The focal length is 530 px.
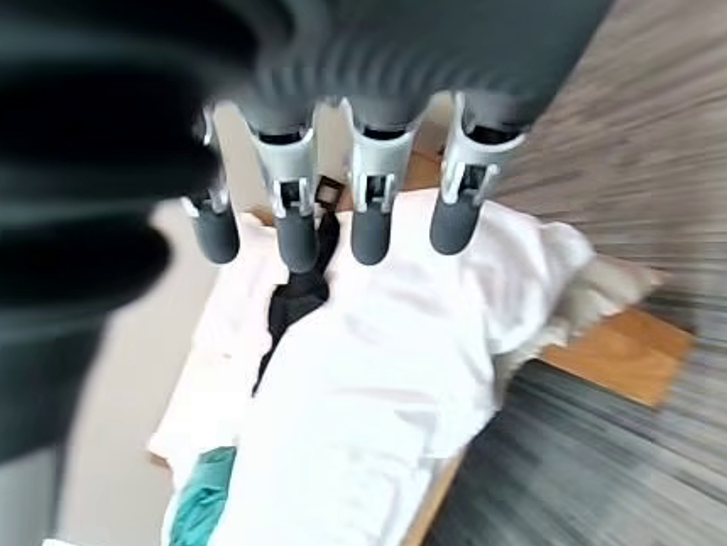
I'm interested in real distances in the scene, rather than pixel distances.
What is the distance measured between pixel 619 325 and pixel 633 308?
3.8cm

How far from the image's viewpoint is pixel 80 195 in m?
0.06

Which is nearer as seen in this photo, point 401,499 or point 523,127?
point 523,127

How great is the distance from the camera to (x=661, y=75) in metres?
1.30

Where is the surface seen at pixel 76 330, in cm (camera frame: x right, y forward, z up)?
(-3.4, 6.0, -0.7)

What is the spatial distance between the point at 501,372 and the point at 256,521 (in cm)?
41.6

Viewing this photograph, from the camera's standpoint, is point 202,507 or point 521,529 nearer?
point 202,507

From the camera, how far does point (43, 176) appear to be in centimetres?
5.3

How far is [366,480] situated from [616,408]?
47.8cm

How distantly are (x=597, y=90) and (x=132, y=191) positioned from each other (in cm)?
164.6

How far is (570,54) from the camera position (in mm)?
91

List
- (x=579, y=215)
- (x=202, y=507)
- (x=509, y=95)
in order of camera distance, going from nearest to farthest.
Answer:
(x=509, y=95)
(x=202, y=507)
(x=579, y=215)

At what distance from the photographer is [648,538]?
788 mm

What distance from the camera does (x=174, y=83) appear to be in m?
0.06

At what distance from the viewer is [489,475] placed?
1167mm

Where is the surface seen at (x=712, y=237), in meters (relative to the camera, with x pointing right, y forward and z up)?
(0.567, 0.966, 0.052)

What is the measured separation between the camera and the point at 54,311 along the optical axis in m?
0.06
